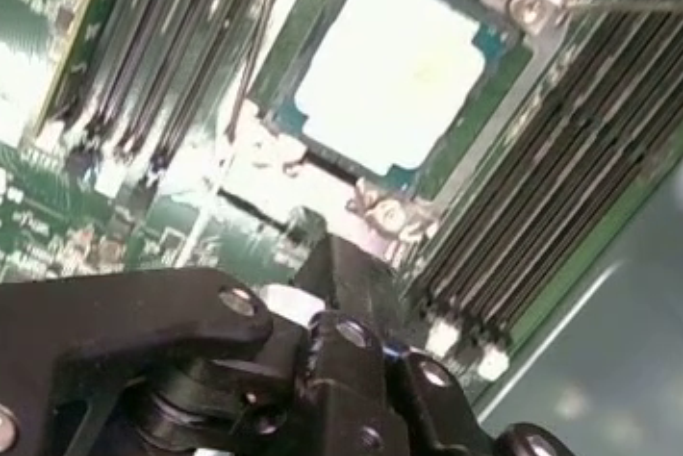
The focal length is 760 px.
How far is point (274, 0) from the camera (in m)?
0.212
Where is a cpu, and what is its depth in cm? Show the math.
Pixel: (391, 70)
Edge pixels: (326, 37), (453, 116)
Span in the image = sqrt((453 - 326)^2 + (116 - 37)^2) = 150 px
Actual span: about 4.3 cm
Distance = focal length * actual span / span in the image = 760 * 4.3 / 150 = 21.8 cm
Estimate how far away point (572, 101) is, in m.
0.223
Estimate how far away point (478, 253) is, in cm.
24.7
